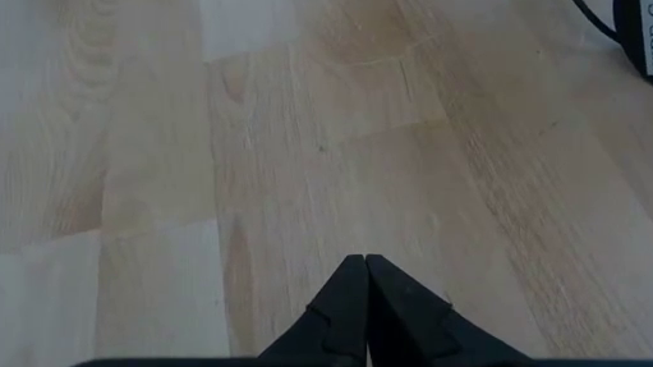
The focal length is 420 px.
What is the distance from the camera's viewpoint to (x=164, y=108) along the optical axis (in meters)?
0.172

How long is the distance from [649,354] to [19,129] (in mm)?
238

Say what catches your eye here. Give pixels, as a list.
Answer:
- loose strand (578, 3)

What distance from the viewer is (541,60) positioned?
0.155m

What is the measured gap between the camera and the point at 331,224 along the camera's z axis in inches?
5.34

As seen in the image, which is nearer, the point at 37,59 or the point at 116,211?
the point at 116,211

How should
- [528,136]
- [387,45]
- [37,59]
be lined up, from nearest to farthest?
[528,136]
[387,45]
[37,59]

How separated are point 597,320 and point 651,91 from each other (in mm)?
85

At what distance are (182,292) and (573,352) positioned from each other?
4.53 inches

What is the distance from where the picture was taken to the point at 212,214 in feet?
0.473

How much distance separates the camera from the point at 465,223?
129 mm

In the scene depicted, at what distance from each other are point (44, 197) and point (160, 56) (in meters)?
0.077

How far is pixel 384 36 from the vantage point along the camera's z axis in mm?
173

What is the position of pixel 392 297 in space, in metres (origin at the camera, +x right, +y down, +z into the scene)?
(0.013, 0.022, 0.078)

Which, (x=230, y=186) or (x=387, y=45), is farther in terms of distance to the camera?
(x=387, y=45)

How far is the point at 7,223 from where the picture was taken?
15.5 centimetres

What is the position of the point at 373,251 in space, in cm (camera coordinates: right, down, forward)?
(1.5, 2.1, 12.9)

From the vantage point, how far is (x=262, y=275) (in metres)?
0.130
